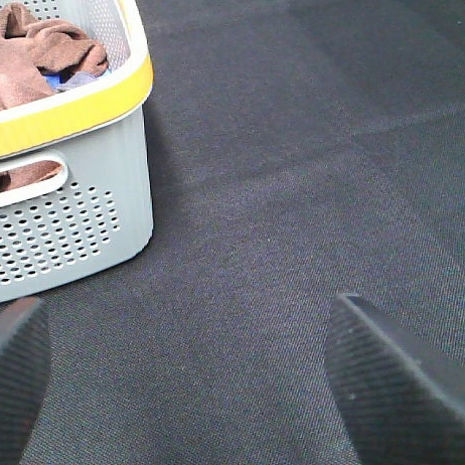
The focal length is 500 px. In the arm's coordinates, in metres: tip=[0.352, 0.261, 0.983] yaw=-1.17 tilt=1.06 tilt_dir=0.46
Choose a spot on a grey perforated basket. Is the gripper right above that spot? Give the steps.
Grey perforated basket: pixel (8, 255)
Spot straight below the gripper: below the image
Gap right in the image ≈ -0.141 m
Gap up in the image ≈ 0.148 m
Image right, in the arm's axes = (cos(yaw), sin(yaw)) = (cos(-1.17), sin(-1.17)) = (0.390, -0.921)
Image up, in the arm's axes = (-sin(yaw), cos(yaw)) = (0.921, 0.390)
Move = gap right × image right + gap up × image up = -0.141 × (0.390, -0.921) + 0.148 × (0.921, 0.390) = (0.081, 0.188) m
Target = tip + move = (0.352, 0.261) + (0.081, 0.188) = (0.433, 0.449) m
Distance to move = √(0.081² + 0.188²) = 0.205 m
Lined up (within 0.02 m)? 0.205 ≥ 0.02, so no
